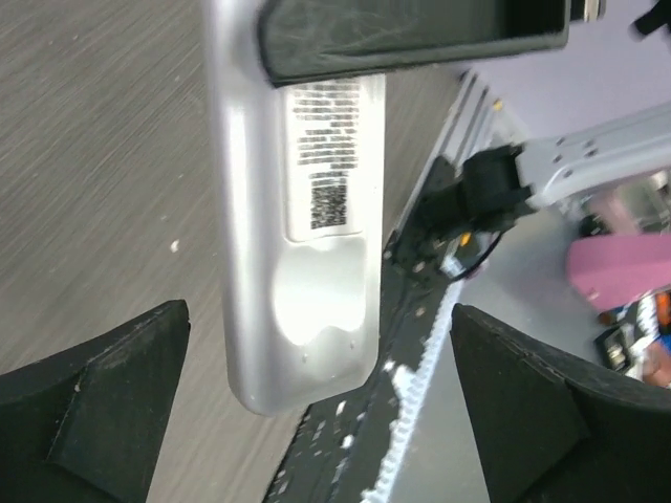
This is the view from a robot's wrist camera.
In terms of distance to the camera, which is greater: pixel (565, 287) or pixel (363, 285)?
Farther: pixel (565, 287)

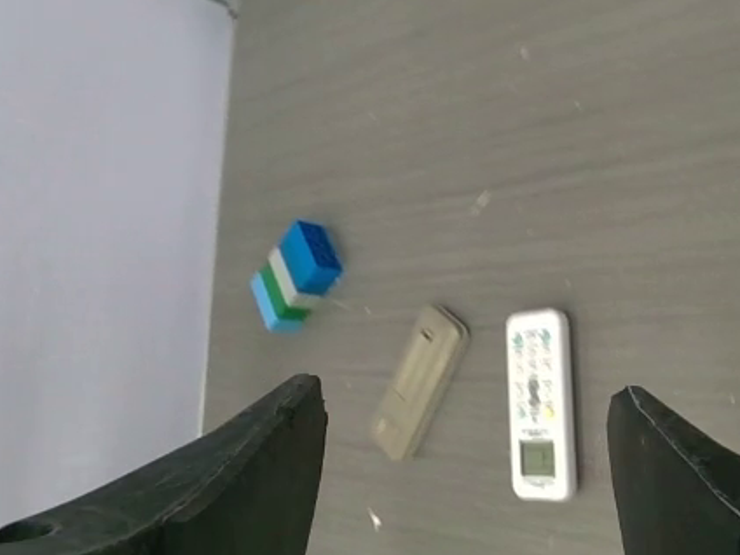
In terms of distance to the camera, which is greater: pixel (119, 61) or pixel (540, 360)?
Farther: pixel (119, 61)

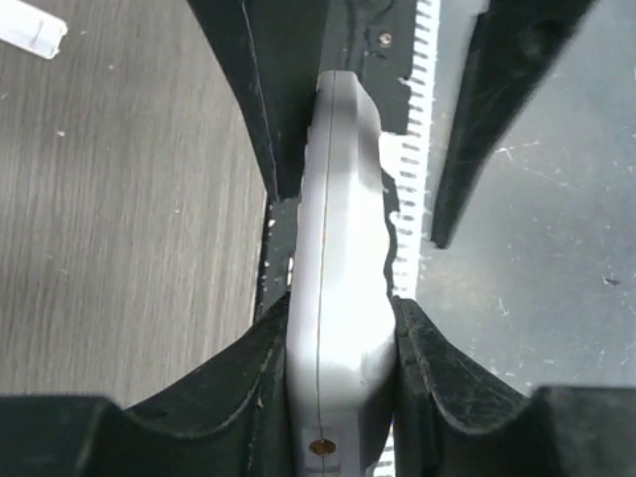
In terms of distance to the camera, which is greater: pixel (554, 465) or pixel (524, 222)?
Farther: pixel (524, 222)

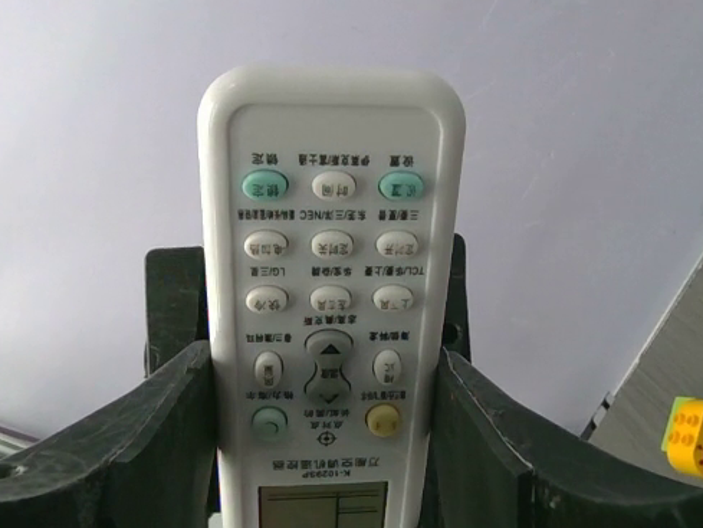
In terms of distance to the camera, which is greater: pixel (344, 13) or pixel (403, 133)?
Farther: pixel (344, 13)

